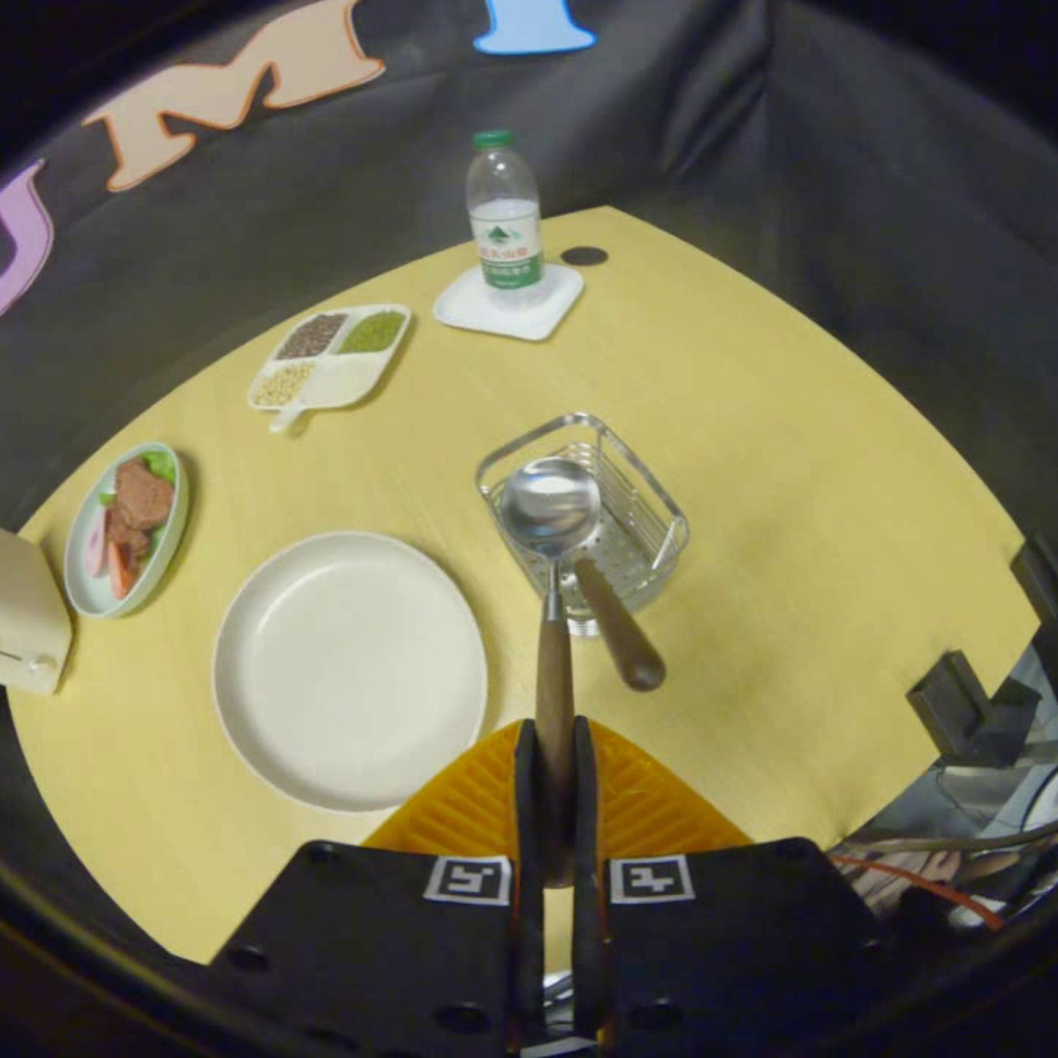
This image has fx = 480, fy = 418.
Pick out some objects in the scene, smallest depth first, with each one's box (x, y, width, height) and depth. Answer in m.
- white round plate: [212, 532, 274, 279]; 0.288 m
- metal wire basket: [476, 411, 213, 225]; 0.312 m
- plastic water bottle: [467, 131, 80, 179]; 0.322 m
- white divided tray: [247, 304, 166, 128]; 0.404 m

